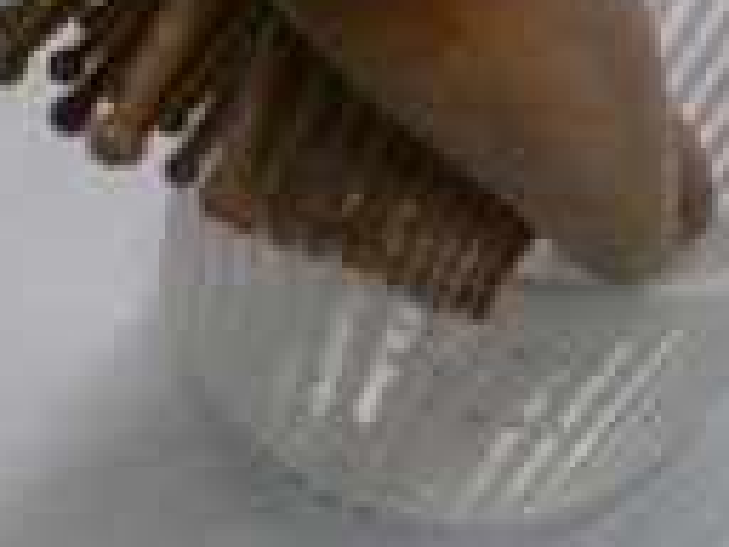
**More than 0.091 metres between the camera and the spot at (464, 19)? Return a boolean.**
False

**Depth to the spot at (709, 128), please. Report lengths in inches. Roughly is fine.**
11 inches

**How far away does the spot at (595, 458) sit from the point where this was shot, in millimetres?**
208 millimetres

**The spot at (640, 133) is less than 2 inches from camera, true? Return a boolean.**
False

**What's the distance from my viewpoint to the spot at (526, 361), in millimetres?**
166 millimetres

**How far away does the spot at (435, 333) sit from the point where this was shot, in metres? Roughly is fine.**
0.16 metres

